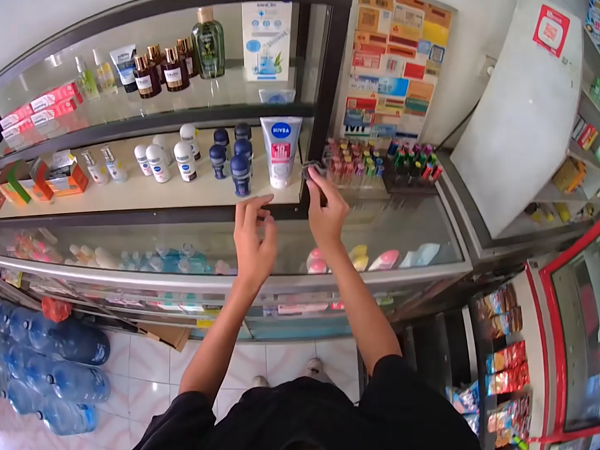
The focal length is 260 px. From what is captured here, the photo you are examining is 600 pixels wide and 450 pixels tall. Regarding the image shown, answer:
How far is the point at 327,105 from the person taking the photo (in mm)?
602

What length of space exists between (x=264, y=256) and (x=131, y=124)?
1.431 feet

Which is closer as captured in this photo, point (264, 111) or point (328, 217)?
point (328, 217)

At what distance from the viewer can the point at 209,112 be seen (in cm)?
48.2

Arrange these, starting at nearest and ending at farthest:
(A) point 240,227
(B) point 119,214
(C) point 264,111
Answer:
(A) point 240,227, (C) point 264,111, (B) point 119,214

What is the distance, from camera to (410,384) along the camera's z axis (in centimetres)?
78.3

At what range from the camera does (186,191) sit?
0.557 meters

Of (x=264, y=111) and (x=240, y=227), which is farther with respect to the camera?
(x=264, y=111)

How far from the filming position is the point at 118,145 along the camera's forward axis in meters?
0.623

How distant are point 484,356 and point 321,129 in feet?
2.671

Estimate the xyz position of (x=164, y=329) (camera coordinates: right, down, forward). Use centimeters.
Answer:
(-66.5, 53.1, 107.9)

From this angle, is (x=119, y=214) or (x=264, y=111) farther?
(x=119, y=214)

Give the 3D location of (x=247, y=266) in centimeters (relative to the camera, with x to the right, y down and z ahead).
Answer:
(-7.9, 6.3, 37.8)

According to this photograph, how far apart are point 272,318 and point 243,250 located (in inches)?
32.28

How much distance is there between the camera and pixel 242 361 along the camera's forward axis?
1.255m

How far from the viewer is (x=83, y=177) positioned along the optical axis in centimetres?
49.0

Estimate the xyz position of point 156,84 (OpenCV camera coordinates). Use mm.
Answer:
(-257, -258, 365)

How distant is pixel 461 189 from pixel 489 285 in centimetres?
84.7

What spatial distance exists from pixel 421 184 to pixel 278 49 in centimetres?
51.6

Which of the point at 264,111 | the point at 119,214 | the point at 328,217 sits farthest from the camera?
the point at 119,214

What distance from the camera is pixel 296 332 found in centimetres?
125.4

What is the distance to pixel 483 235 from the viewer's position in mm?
617

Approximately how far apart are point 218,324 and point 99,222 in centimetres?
52.3
